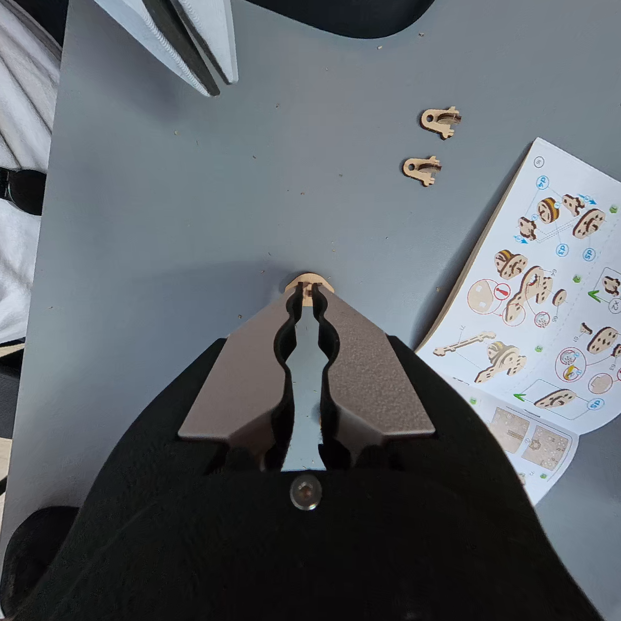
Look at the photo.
Point (271, 61) appears at a camera distance of 0.149 meters.
In this image, the depth of point (479, 177) is roughly 0.160 meters.
From point (507, 301) to point (479, 177) it is 0.079 meters.
The distance between the lens and point (389, 60) is 0.148 meters.
The z-distance from the camera to point (520, 355) is 0.169 meters.
Point (322, 192) appears at a camera distance of 0.163 meters.
